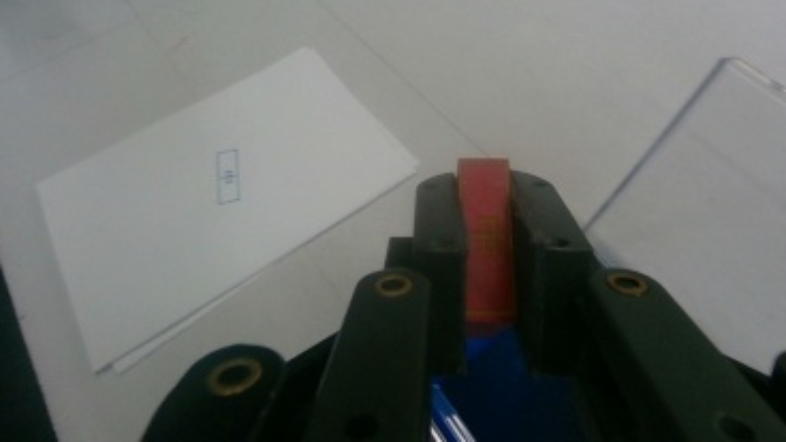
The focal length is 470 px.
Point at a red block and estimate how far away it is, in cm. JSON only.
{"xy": [481, 174], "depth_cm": 10.9}
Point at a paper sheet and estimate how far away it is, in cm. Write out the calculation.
Location: (178, 212)
Endpoints: (66, 286), (351, 94)
Size in pixels = sqrt((351 - 66)**2 + (286 - 94)**2) = 344 px
Real size ~ 15.2 cm
Depth = focal length * real size / size in pixels = 470 * 15.2 / 344 = 20.8 cm
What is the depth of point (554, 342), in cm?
7.7
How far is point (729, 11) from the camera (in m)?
0.266
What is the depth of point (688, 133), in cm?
22.2
